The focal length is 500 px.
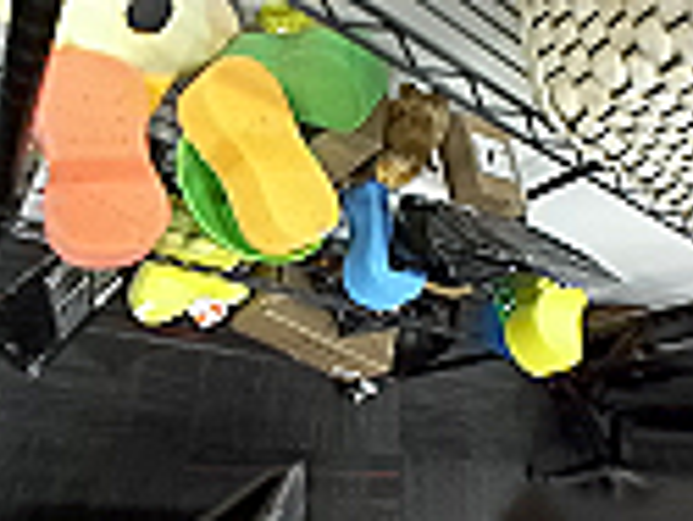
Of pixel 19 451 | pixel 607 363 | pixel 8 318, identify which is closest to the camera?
pixel 8 318

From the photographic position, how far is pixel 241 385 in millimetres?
1222

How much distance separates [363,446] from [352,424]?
0.231 ft

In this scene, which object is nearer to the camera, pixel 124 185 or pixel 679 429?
pixel 124 185

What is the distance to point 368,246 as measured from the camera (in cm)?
71.7

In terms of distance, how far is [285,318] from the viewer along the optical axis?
95.1 cm

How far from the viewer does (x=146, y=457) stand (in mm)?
1047

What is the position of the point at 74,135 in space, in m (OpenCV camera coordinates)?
(-0.265, -0.122, 0.497)

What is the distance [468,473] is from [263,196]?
1.364m

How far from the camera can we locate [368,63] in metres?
0.580

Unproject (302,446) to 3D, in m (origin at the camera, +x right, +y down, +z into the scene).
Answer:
(-0.113, 0.477, 1.265)

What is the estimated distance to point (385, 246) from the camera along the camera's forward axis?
727 millimetres

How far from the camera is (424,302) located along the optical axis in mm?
1110

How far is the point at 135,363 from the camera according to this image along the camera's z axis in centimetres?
109.5

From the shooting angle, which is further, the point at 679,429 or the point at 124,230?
the point at 679,429

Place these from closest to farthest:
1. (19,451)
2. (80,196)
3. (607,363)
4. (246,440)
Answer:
1. (80,196)
2. (19,451)
3. (246,440)
4. (607,363)

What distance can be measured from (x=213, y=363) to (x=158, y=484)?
285 millimetres

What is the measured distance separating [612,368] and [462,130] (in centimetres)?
119.5

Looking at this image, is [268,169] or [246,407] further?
[246,407]

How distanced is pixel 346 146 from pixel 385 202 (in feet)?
0.365

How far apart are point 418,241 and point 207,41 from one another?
0.352 m

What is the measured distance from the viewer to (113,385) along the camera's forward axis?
1054mm

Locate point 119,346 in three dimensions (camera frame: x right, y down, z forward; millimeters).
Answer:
(-489, 186, 1082)
